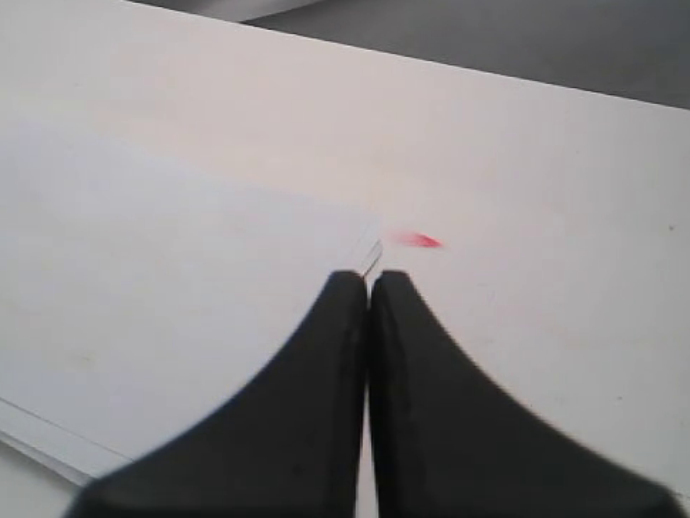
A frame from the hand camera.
What depth would a depth sensor at the camera report for the paper at pixel (118, 276)?
A: 954 millimeters
B: 434 millimeters
B
What's the lateral misalignment of the paper at pixel (118, 276) relative to the jaws?
A: right by 146 millimeters
B: left by 146 millimeters
B
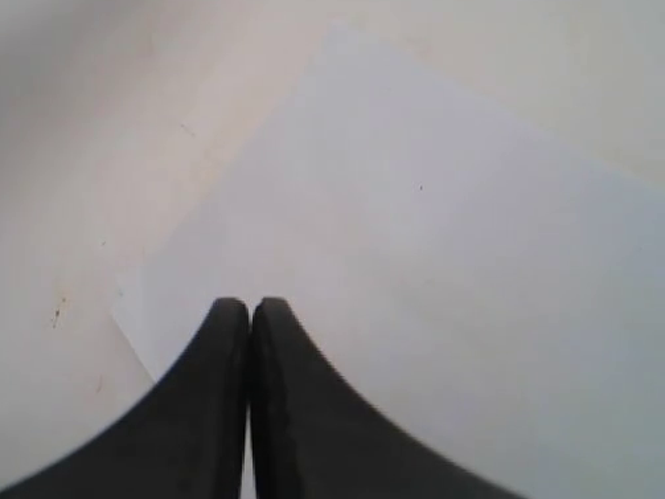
What depth would a depth sensor at the camera report for the paper at pixel (454, 264)?
A: 309 millimeters
B: 170 millimeters
A
What's the lateral misalignment of the paper at pixel (454, 264) relative to the jaws?
A: right by 101 millimeters
B: left by 101 millimeters
A
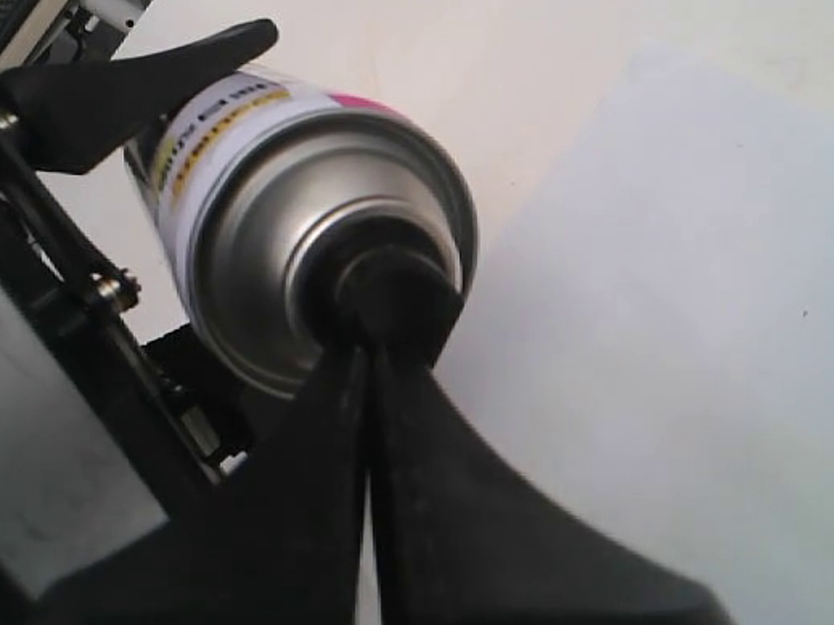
What depth would a depth sensor at the camera report for the nozzle at pixel (392, 288)?
A: 129 millimeters
B: 37 millimeters
C: 240 millimeters
D: 69 millimeters
A
What's the lateral misalignment of the nozzle at pixel (392, 288) relative to the jaws?
Right by 4 millimeters.
